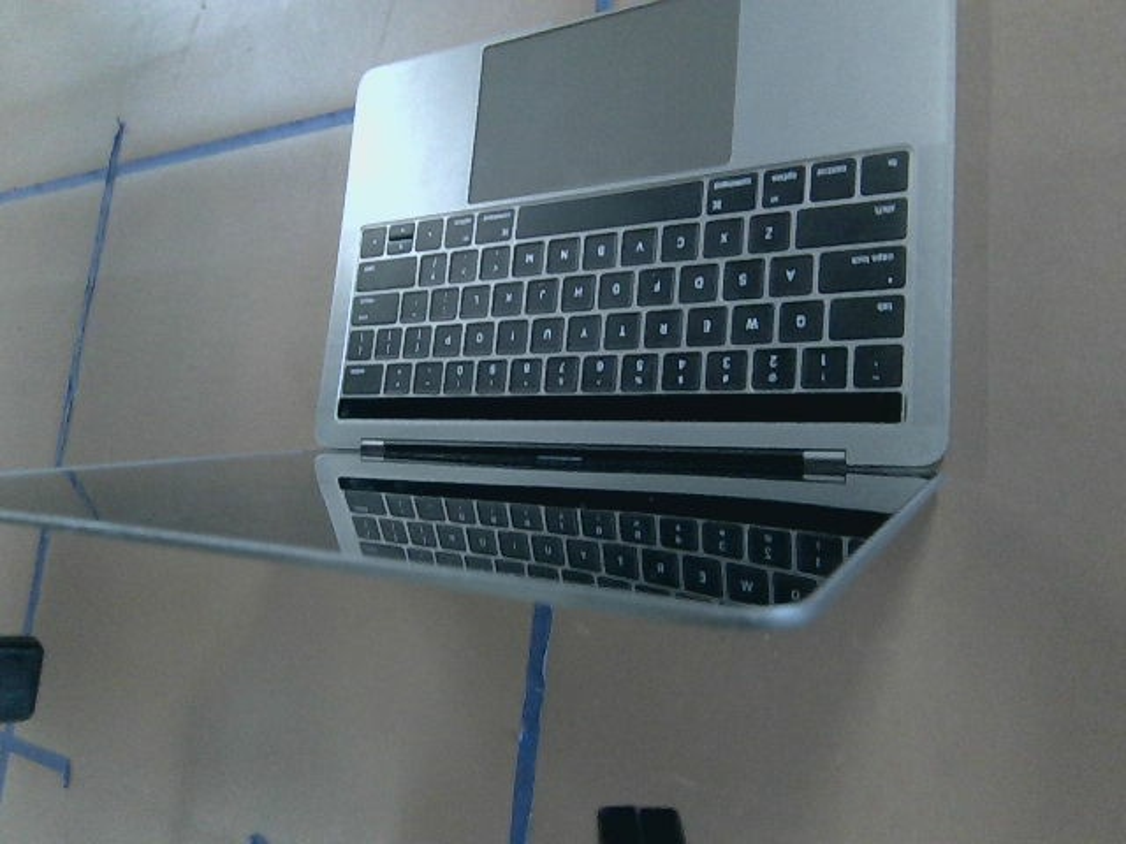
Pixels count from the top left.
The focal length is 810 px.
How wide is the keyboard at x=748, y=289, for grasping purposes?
Approx. 0.103 meters
